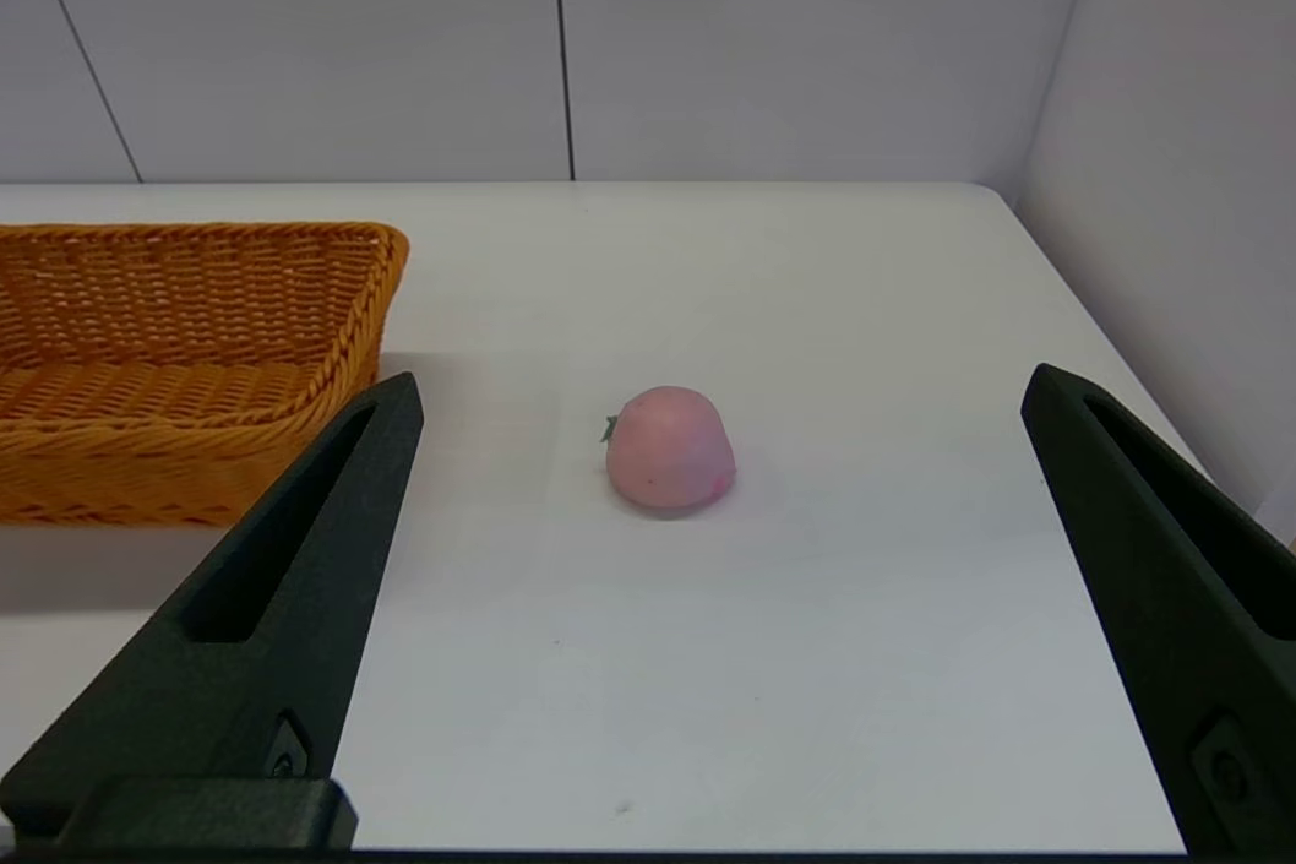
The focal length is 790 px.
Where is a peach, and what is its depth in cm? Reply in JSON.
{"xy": [670, 447], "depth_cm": 35.3}
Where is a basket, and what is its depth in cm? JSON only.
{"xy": [121, 351], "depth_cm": 47.8}
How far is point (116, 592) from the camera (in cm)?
35.1
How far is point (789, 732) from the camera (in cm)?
29.4
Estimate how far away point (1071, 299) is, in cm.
53.7
